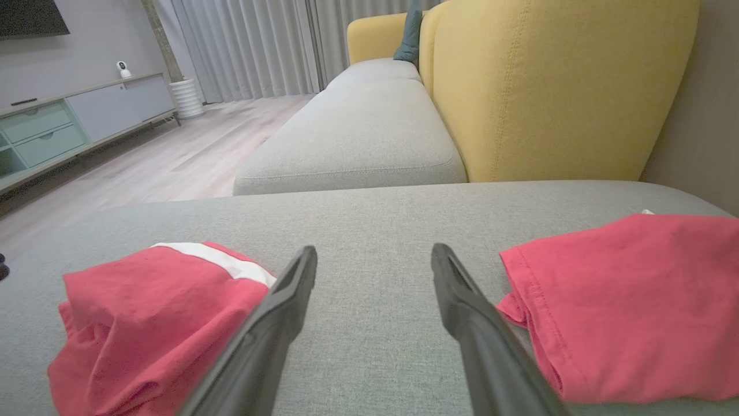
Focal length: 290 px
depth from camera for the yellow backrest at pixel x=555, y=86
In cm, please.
Close to 44.9 cm.
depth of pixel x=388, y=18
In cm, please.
Close to 236.8 cm.
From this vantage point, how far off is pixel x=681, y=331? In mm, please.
Depth: 175 mm.
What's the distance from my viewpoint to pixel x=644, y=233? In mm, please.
That's 218 mm.
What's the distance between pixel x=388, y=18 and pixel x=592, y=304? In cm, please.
Around 285.8 cm, point to point.
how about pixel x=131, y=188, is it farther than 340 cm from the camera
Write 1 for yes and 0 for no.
0
